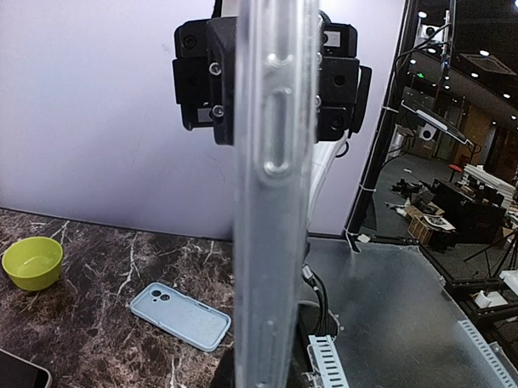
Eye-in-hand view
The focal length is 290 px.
1. Are my finger tips less than 20 centimetres off from the phone case at (177, 314)?
no
